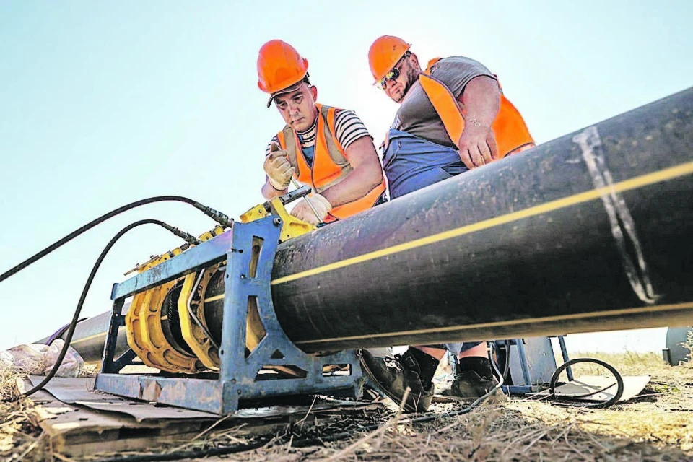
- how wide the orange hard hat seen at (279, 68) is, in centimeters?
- Approximately 21.2cm
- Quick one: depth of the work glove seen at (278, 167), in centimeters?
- Approximately 219.0cm
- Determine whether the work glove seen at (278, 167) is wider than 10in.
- No
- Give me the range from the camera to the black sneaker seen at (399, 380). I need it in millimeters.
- Approximately 1582mm
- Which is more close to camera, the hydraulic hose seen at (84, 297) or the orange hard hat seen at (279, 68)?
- The hydraulic hose
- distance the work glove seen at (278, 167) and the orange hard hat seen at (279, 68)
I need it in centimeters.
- Approximately 41.8cm
